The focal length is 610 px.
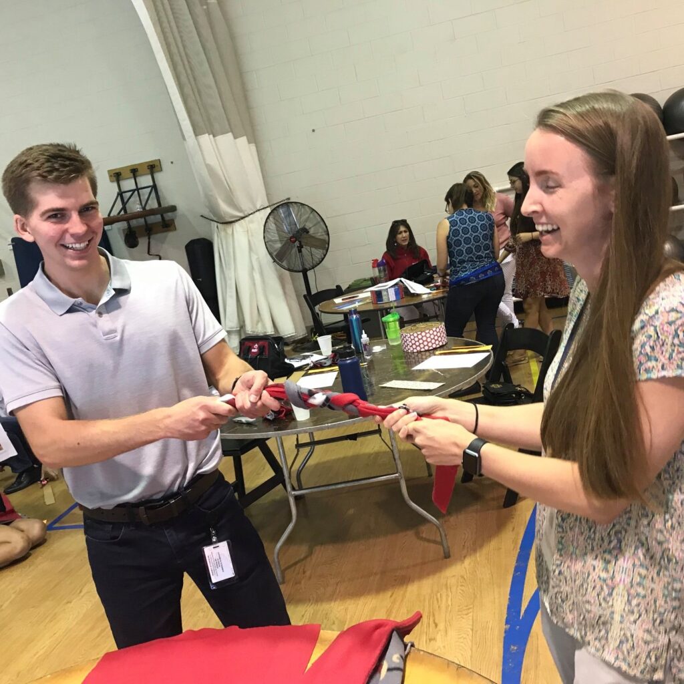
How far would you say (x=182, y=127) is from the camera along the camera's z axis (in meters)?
6.30

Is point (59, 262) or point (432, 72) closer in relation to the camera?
point (59, 262)

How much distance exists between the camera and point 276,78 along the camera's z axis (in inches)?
275

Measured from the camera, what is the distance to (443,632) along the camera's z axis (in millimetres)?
2424

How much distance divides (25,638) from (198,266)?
468 centimetres

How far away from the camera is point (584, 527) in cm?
115

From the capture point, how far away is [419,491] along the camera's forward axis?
367 centimetres

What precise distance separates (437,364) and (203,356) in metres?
1.48

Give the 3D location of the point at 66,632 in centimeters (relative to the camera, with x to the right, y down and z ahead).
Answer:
(-136, 143, 302)

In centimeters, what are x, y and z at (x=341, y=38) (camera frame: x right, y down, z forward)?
(0, -335, 677)

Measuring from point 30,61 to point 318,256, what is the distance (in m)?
4.15

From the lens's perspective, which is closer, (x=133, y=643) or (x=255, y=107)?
(x=133, y=643)

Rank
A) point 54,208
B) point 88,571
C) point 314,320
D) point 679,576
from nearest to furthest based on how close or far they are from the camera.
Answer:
point 679,576
point 54,208
point 88,571
point 314,320

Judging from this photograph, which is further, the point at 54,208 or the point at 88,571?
the point at 88,571

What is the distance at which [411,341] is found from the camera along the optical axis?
3.36 meters

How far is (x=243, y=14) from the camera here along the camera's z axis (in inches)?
271

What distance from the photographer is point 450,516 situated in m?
3.31

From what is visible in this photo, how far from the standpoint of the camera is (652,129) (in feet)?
3.43

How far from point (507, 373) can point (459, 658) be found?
7.39 ft

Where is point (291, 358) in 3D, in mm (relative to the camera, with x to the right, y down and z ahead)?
(-307, 100, 3732)

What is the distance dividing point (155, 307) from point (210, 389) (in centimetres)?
42

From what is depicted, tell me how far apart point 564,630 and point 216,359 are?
3.80 ft

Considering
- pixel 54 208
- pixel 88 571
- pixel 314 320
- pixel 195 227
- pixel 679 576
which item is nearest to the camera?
pixel 679 576
